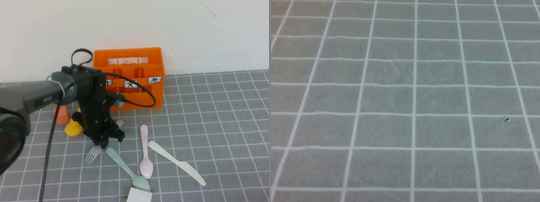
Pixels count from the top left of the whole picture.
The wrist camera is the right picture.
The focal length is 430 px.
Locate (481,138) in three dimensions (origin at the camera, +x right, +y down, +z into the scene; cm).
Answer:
(6.2, 3.1, 34.6)

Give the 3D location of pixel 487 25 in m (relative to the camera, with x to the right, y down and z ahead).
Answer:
(0.092, -0.084, 0.473)

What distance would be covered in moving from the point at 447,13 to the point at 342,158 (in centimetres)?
23.9

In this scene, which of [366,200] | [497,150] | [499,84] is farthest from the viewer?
[499,84]

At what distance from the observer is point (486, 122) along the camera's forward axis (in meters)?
0.359

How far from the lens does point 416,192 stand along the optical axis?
30.9 centimetres

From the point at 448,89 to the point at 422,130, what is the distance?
2.31 inches

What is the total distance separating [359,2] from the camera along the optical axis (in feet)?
1.685

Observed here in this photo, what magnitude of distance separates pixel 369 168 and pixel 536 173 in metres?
0.126

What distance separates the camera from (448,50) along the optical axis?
44.0 centimetres

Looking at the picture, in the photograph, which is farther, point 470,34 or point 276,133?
point 470,34

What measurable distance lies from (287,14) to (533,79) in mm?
281

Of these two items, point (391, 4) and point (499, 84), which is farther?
point (391, 4)

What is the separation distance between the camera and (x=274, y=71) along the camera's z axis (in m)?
0.414

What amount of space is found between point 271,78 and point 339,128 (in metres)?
0.096

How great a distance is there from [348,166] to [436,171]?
2.61 inches

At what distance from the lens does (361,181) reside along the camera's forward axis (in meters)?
0.317

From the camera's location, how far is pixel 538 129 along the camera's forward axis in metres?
0.354

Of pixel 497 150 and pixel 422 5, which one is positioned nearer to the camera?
pixel 497 150

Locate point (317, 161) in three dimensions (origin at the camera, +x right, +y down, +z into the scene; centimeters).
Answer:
(-6.6, 4.6, 33.2)

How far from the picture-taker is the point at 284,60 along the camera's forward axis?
427 mm

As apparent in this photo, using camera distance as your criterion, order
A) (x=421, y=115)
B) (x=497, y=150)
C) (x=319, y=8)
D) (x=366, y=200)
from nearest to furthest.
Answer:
(x=366, y=200) → (x=497, y=150) → (x=421, y=115) → (x=319, y=8)

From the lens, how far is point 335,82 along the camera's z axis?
1.319 ft
